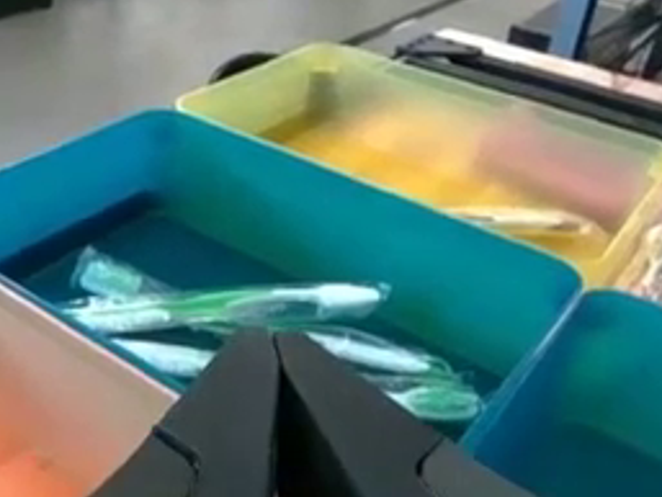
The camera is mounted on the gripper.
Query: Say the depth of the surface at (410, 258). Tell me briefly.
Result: The estimated depth of the surface at (410, 258) from the camera is 44 cm.
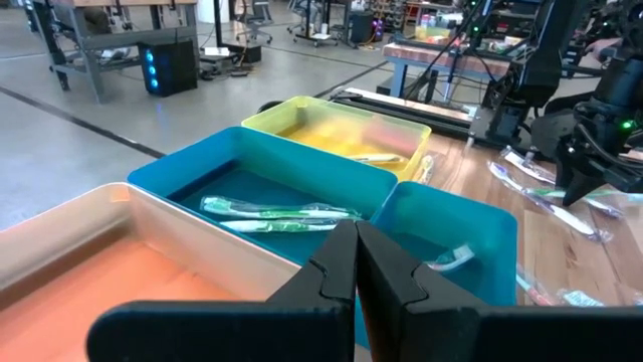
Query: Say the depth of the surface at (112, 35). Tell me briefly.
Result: The estimated depth of the surface at (112, 35) from the camera is 296 cm.
